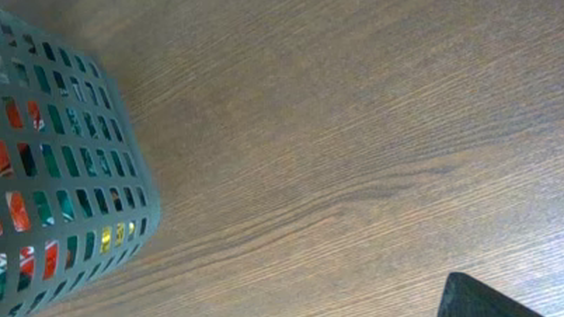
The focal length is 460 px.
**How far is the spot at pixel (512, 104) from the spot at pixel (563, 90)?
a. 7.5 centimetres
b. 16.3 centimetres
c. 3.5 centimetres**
c

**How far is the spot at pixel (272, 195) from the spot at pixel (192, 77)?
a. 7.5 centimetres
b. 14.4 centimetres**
b

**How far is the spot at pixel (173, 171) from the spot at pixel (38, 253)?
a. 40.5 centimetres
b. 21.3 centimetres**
b

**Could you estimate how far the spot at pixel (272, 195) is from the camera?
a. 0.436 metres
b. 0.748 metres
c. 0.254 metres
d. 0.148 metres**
a

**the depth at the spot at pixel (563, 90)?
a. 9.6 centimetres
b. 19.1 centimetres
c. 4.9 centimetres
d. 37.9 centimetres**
d

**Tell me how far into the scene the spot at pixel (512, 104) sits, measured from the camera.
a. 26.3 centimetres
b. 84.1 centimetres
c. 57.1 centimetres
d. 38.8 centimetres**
d

